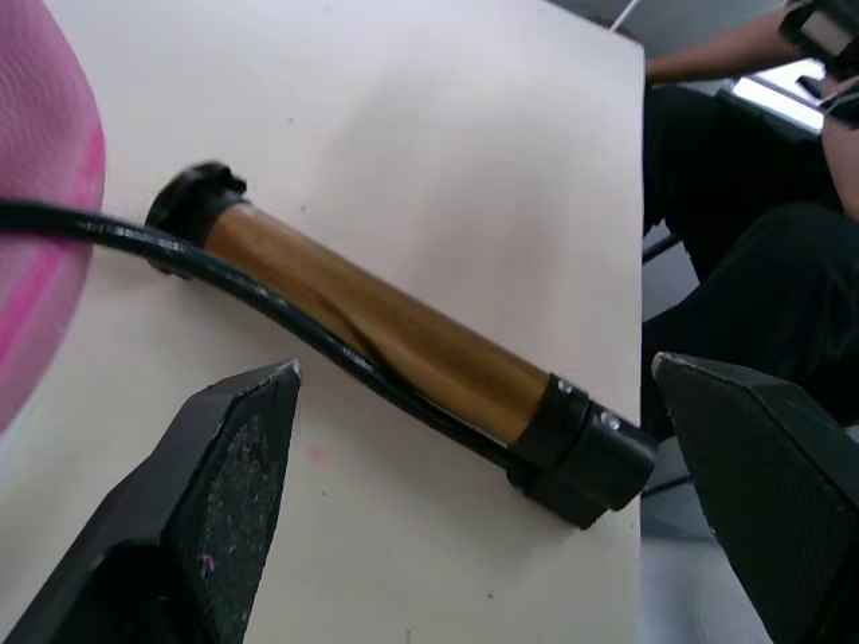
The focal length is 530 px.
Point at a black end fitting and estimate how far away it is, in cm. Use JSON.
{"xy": [585, 462], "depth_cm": 17.1}
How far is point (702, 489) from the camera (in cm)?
8.7
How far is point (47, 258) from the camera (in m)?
0.12
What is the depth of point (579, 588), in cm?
18.3
